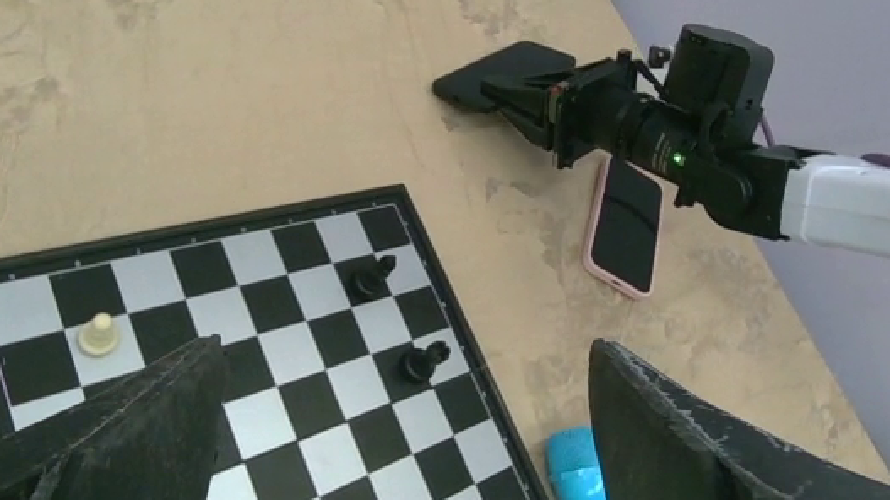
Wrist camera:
If the gripper moves 20 cm in the direction it points, is it still short of the chessboard at (372, 458), or not? Answer yes or no. -> no
Sideways adjustment for the chessboard at (372, 458) in centimetres? Round it. Number only. Positive means left. -> +4
what's the forward distance to the blue toy microphone at (575, 473) from the fingertips along the tool axis
Use centimetres. Round it. Number only. -> 14
